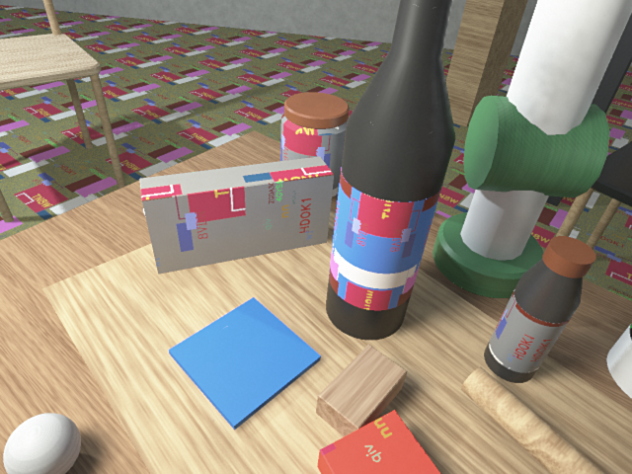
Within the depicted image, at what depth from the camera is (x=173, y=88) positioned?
248.4cm

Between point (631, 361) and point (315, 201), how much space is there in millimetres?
309

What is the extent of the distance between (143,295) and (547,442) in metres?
0.355

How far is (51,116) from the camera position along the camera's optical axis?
212.0cm

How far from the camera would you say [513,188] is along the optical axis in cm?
38.8

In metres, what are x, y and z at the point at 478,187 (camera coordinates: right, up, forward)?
(0.145, 0.044, 0.393)

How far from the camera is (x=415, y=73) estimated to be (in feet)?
0.871

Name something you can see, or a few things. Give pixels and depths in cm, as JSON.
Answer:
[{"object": "tile", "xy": [244, 360], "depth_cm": 36.3}, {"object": "box", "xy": [236, 211], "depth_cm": 42.8}, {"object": "bottle", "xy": [539, 310], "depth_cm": 32.0}, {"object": "ball", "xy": [42, 445], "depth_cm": 27.0}]

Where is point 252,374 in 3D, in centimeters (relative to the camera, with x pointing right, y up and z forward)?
(-5.1, -11.0, 35.3)

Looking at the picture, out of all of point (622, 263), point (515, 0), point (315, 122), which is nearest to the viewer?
point (315, 122)

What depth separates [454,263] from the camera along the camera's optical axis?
0.446m

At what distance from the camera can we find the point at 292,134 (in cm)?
50.6

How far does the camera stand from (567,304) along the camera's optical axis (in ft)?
1.024

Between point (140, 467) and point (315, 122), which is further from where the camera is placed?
point (315, 122)

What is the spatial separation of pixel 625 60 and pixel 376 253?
156.6 cm

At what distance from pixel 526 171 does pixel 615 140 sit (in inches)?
96.26

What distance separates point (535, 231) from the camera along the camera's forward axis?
1641 mm

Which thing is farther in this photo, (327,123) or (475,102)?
(475,102)
